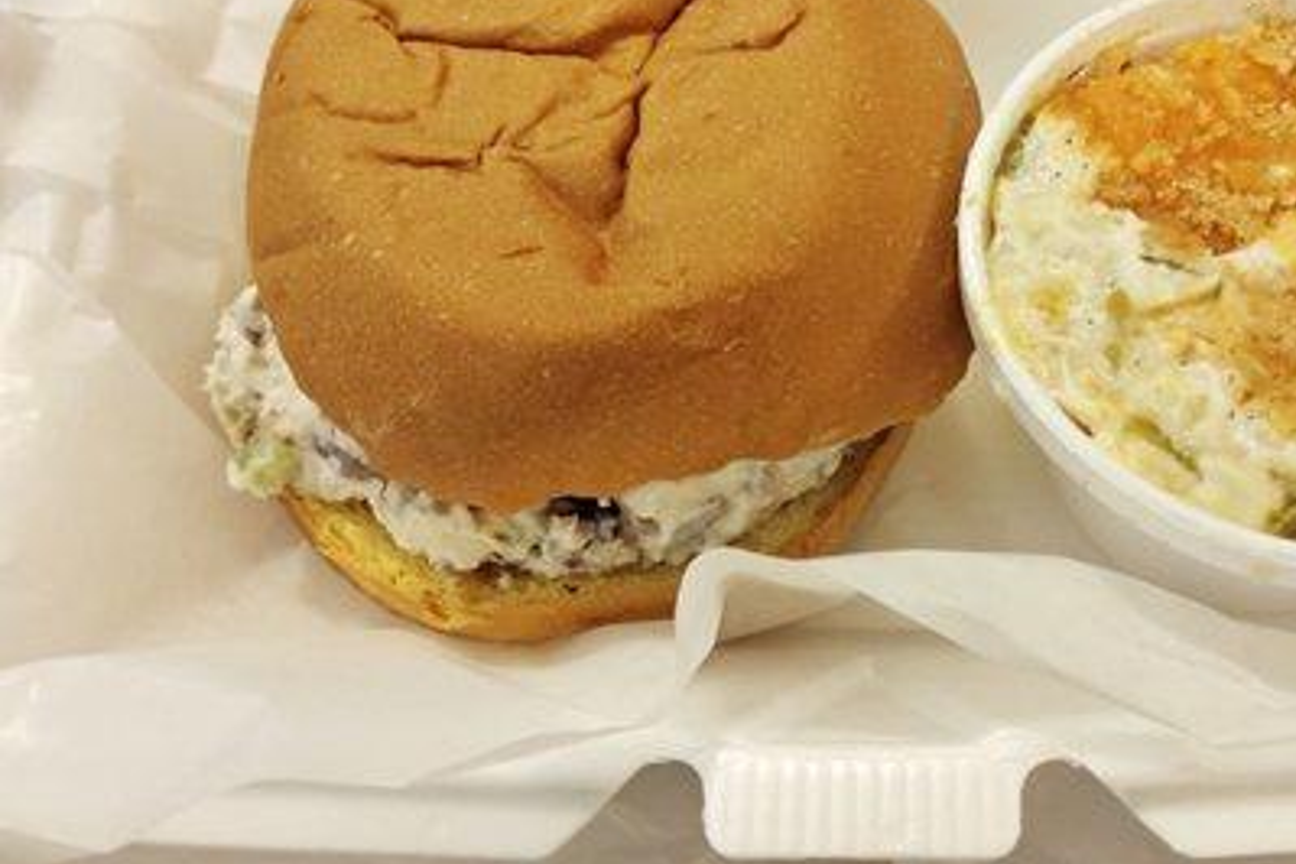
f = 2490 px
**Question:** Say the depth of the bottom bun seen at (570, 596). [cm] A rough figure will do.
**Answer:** Its depth is about 37 centimetres.

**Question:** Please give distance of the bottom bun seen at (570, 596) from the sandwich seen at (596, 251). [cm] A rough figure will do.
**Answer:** Straight line: 5 centimetres.

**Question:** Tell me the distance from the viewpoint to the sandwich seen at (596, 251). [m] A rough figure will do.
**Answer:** Approximately 0.36 metres.

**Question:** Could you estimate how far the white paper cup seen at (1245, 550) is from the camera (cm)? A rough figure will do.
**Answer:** 34 centimetres, roughly.

